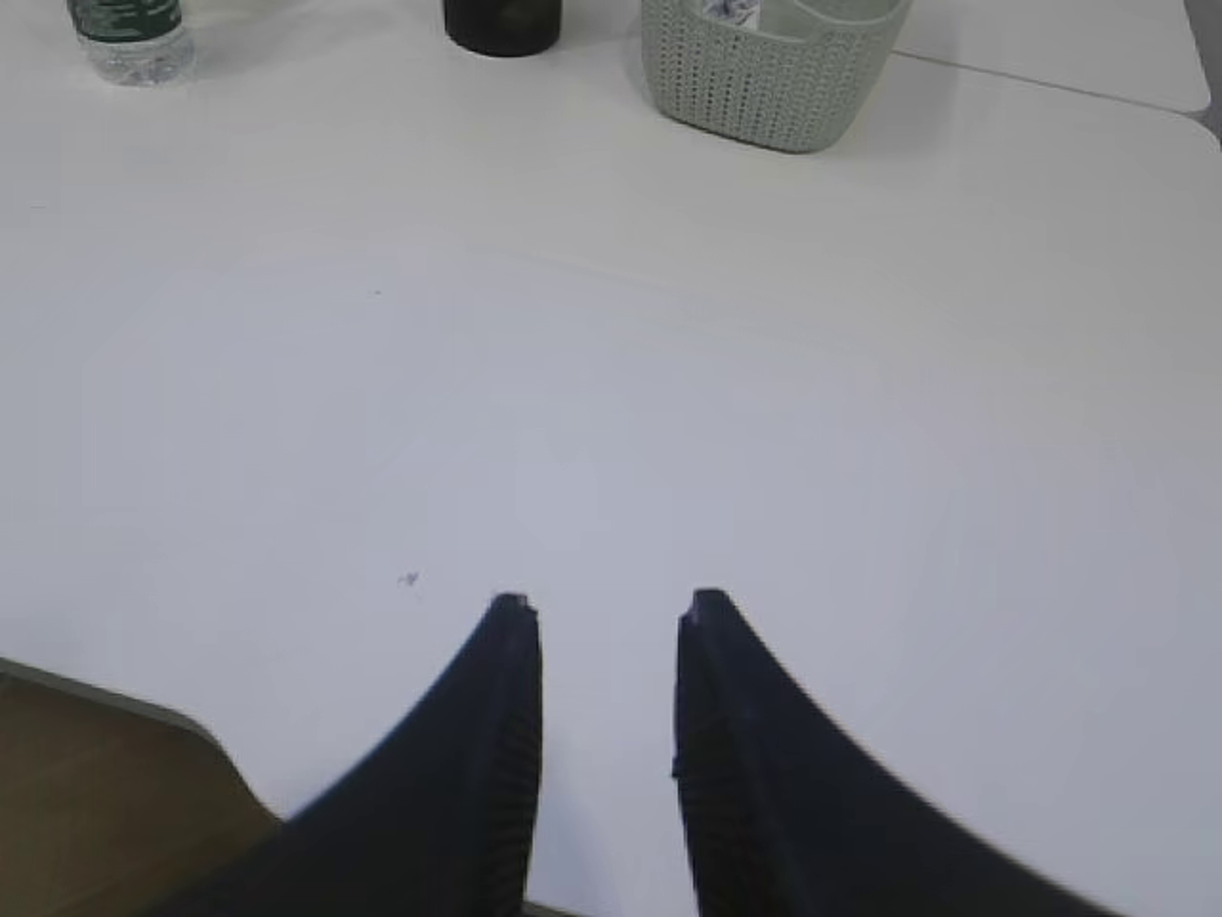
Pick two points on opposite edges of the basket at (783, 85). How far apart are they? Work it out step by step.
Real size ≈ 13.4 cm
Edge pixels: (648, 76), (877, 76)
Apparent size = 877 − 648 = 229 px
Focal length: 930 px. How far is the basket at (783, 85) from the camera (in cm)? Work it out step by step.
Distance from the camera = focal length × real size ÷ apparent size = 930 × 13.4 ÷ 229 = 54.4 cm
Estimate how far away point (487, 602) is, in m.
0.36
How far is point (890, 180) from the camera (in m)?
0.57
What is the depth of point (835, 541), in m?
0.40
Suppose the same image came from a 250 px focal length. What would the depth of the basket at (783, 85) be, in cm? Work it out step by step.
Distance from the camera = focal length × real size ÷ apparent size = 250 × 13.4 ÷ 229 = 14.6 cm
